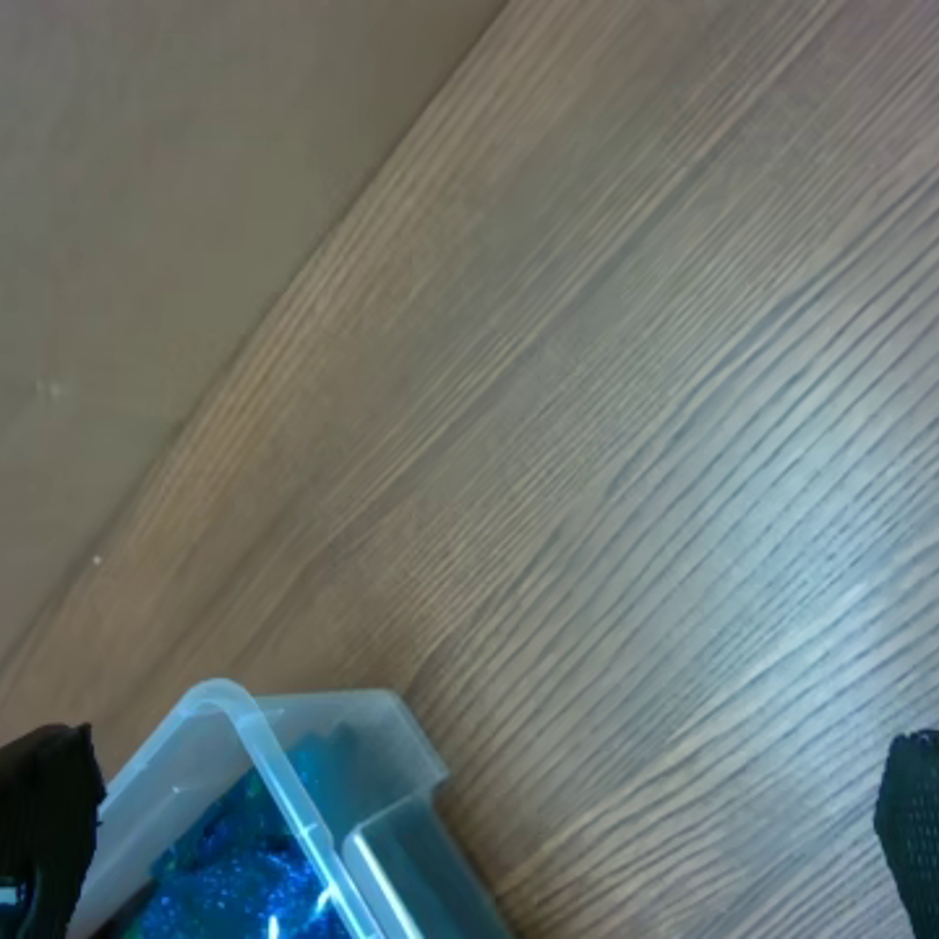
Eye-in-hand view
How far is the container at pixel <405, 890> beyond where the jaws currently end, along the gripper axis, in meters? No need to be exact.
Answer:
approx. 0.20 meters
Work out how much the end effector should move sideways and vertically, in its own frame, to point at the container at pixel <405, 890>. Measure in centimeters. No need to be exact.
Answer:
left by 4 centimeters, down by 27 centimeters
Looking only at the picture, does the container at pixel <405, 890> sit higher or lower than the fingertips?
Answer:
lower
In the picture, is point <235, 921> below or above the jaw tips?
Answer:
below
